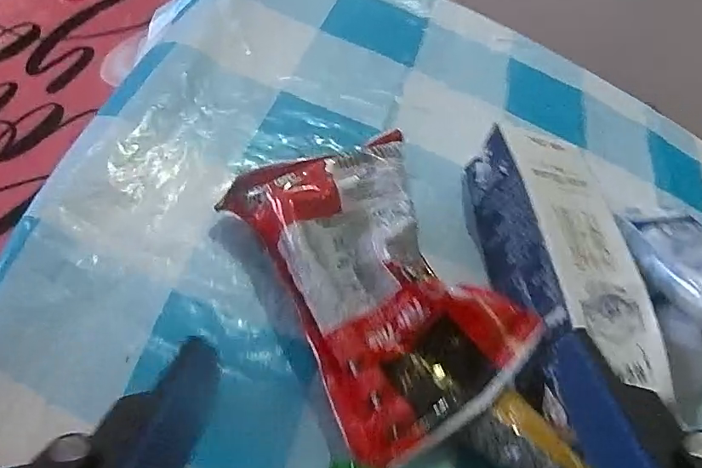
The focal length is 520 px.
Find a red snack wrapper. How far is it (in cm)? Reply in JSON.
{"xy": [416, 356], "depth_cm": 17.0}
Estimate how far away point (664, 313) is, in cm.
20.2
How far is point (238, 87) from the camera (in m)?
0.231
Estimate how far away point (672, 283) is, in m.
0.202
